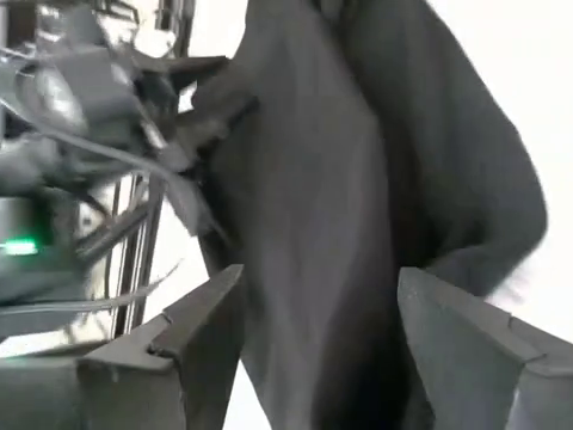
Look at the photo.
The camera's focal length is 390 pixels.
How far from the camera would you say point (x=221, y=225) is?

34.9 centimeters

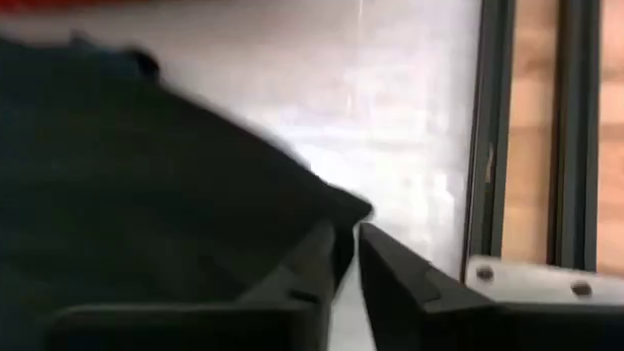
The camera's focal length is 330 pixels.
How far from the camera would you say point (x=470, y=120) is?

26.8 centimeters

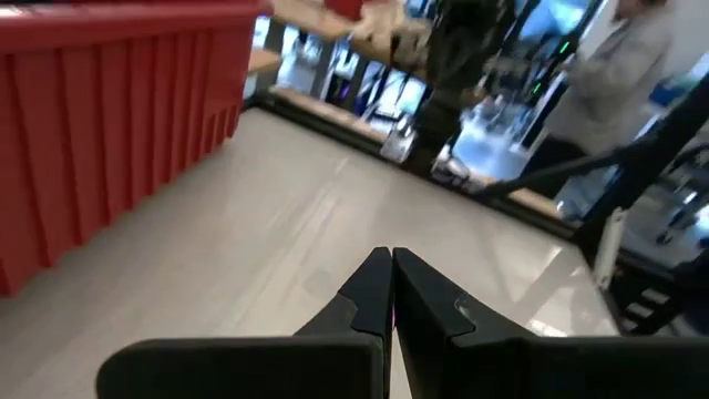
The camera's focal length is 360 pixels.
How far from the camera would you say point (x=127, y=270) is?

35.2 centimeters

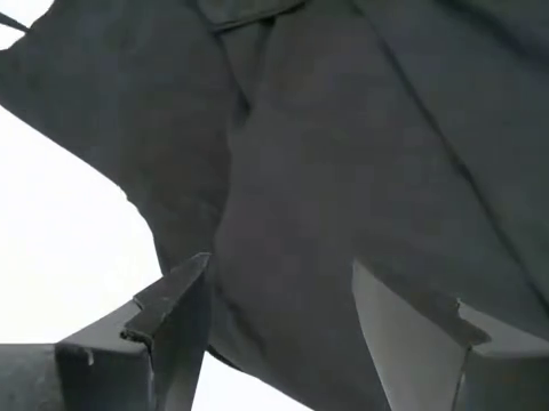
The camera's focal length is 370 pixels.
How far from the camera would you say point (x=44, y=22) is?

32.2 centimeters

